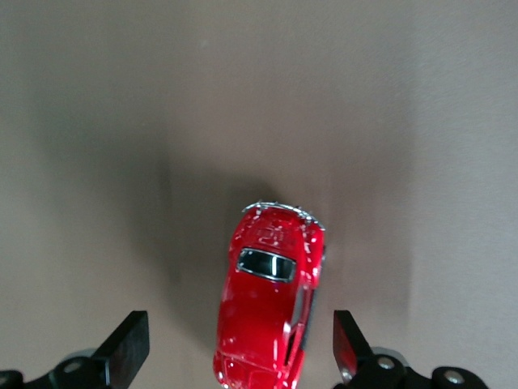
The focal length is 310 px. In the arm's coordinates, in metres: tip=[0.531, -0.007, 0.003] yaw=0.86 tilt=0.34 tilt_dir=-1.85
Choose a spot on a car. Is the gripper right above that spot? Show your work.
Car: at (276, 250)
Where the gripper would land: (241, 316)
Gap right in the image ≈ 0.024 m
Gap up in the image ≈ 0.047 m
Image right, in the arm's axes = (cos(yaw), sin(yaw)) = (cos(0.86), sin(0.86)) = (0.652, 0.758)
Image up, in the arm's axes = (-sin(yaw), cos(yaw)) = (-0.758, 0.652)
Move = gap right · image right + gap up · image up = 0.024 · (0.652, 0.758) + 0.047 · (-0.758, 0.652) = (-0.020, 0.049) m
Goal = tip + move = (0.531, -0.007) + (-0.020, 0.049) = (0.511, 0.042) m
Distance to move = √((-0.020)² + 0.049²) = 0.053 m
Lined up (within 0.02 m)? 0.053 ≥ 0.02, so no
